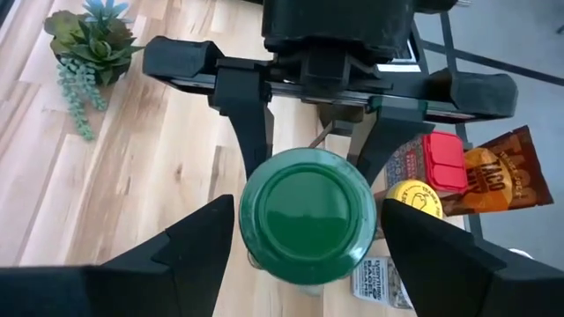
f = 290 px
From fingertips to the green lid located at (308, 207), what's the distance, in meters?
0.022 m.
